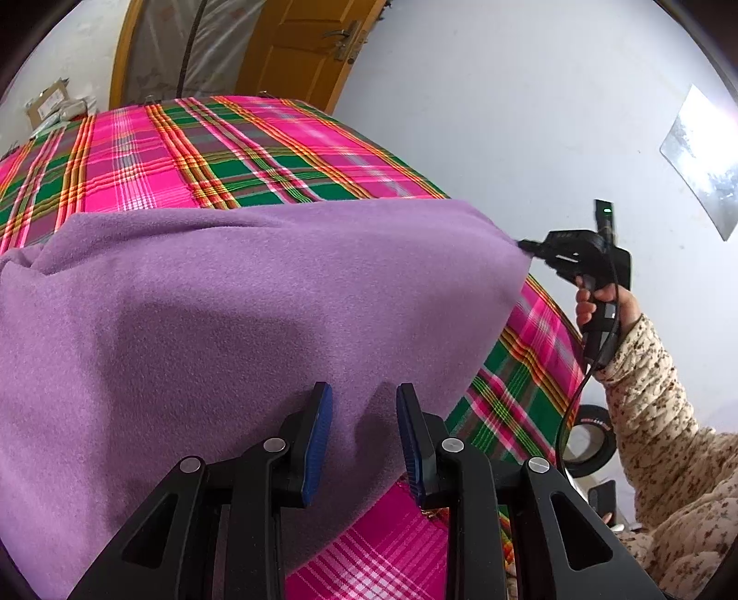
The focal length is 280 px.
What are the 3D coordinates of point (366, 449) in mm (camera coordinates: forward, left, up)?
(115, 1, -58)

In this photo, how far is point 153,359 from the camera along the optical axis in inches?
3.56

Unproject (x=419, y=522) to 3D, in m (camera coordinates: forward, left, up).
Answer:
(0.106, -0.024, -0.096)

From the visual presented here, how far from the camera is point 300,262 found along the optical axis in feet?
0.485

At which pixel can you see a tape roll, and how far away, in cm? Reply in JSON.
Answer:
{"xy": [595, 442], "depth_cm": 86.4}

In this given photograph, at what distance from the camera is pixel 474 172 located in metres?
0.875

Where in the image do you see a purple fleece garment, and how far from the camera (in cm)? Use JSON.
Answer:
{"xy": [240, 295], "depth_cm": 11.8}

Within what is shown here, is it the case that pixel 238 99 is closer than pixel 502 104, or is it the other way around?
pixel 238 99

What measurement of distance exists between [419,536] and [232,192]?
0.874 ft

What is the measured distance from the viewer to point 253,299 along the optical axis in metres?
0.120

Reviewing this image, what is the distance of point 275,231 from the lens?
0.151 meters

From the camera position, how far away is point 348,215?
0.650 feet

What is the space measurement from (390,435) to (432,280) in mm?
106

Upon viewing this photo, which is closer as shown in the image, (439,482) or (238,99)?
(439,482)

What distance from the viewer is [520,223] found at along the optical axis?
853 mm

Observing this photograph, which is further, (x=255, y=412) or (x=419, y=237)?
(x=419, y=237)

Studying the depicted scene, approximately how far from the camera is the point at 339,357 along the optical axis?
13.0 centimetres

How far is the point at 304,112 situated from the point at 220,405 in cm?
55.0

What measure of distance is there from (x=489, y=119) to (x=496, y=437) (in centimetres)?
101.8

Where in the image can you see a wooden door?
(300,42)
